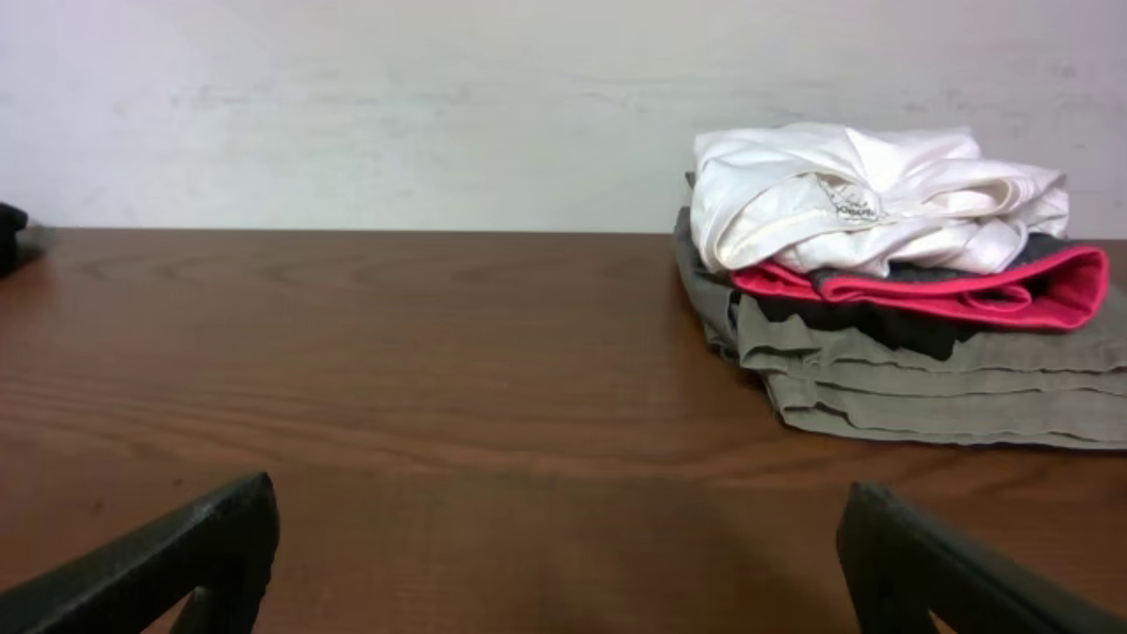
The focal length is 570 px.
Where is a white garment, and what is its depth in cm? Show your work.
Location: (819, 194)
Endpoints: (695, 194), (1068, 206)
Span in pixels = √((1068 - 695)² + (206 - 194)²) = 373 px
True span ≈ 23.6 cm
Distance from the camera = focal length × true span / span in pixels = 570 × 23.6 / 373 = 36.1 cm
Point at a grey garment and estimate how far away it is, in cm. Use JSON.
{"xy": [1027, 388], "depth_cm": 32.2}
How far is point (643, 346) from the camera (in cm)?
43.2
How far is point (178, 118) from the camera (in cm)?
59.7
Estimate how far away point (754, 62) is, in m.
0.52
